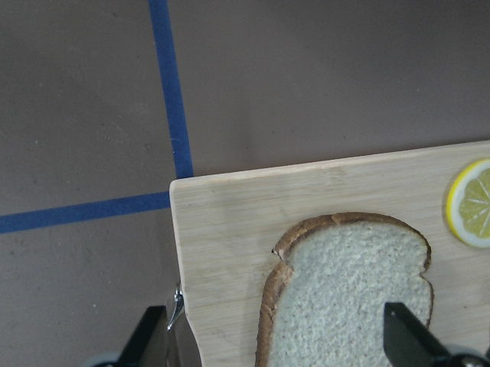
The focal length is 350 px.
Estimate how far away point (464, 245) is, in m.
0.231
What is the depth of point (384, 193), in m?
0.215
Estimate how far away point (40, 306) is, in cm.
20.4
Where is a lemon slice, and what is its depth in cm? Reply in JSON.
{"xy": [468, 198], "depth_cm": 22.1}
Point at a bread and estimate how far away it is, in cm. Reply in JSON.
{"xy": [347, 263], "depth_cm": 20.5}
